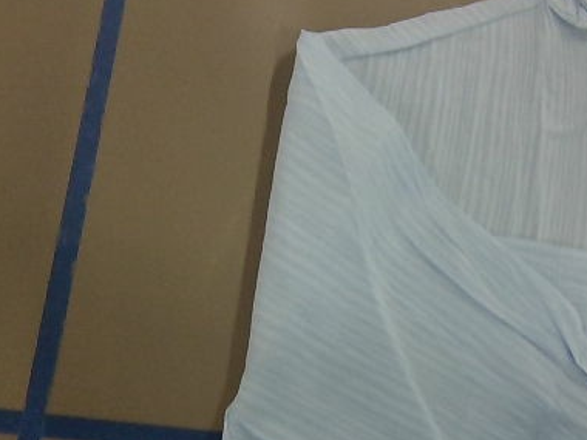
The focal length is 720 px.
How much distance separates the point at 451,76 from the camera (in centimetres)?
38.5

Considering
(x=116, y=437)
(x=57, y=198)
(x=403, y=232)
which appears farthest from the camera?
(x=403, y=232)

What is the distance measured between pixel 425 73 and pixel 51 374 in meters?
0.237

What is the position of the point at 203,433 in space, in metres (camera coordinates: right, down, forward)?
(-0.040, 0.093, 0.311)

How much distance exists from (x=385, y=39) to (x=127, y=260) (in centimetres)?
17.7

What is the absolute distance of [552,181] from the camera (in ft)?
1.238

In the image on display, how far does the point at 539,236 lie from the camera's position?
36.7 cm

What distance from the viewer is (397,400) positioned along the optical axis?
0.328m

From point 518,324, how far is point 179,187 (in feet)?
0.584

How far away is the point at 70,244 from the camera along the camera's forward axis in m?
0.325

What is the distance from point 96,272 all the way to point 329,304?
0.107 meters

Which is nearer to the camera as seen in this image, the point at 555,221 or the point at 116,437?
the point at 116,437

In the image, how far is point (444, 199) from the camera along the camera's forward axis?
14.31 inches

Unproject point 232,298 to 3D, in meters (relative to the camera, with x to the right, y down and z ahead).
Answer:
(-0.028, 0.036, 0.330)

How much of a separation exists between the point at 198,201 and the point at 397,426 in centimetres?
14.0

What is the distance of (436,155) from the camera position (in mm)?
370

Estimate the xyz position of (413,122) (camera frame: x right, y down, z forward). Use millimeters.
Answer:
(62, -50, 374)

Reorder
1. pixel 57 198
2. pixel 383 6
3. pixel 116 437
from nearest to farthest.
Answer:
pixel 116 437 → pixel 57 198 → pixel 383 6

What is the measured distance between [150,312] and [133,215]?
4.6 centimetres

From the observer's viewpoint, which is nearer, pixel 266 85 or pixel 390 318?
pixel 390 318

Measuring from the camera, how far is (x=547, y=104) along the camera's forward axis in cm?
39.0

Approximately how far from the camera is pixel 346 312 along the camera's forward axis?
0.337 meters

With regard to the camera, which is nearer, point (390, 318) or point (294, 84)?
point (390, 318)
